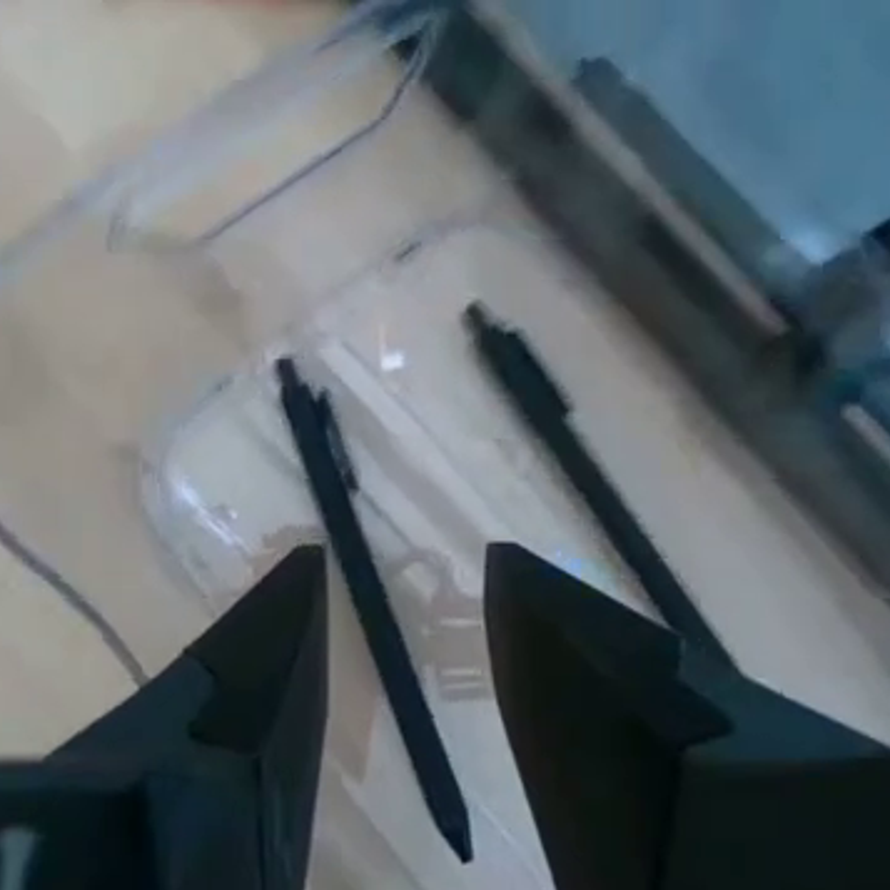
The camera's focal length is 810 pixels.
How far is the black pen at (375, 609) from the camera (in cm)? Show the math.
Actual span ≈ 14.8 cm
Endpoints: (293, 362), (457, 854)
Span in the image = √((457 − 293)² + (854 − 362)²) = 519 px
Distance from the camera = focal length × actual span / span in the image = 810 × 14.8 / 519 = 23.1 cm
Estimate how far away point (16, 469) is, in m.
0.237
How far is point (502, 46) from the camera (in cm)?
24.9
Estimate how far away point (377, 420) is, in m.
0.244
